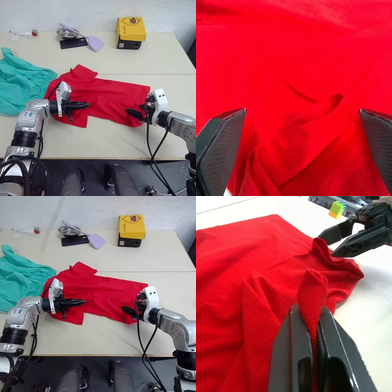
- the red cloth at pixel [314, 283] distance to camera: 2.9 inches
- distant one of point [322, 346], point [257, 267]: point [257, 267]
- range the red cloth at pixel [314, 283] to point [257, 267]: 5.2 inches
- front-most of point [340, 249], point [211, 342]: point [211, 342]
